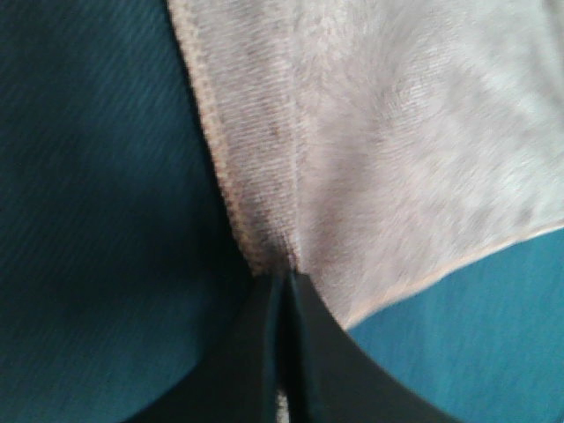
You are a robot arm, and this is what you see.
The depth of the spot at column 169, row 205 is 125mm.
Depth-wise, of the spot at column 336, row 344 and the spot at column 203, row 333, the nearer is the spot at column 336, row 344.
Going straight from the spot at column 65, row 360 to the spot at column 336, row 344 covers 74mm.
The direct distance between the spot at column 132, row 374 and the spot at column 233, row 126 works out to 76mm.
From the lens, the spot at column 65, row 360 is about 113mm away.
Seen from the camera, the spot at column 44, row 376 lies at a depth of 110mm.
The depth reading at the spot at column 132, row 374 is 124mm.
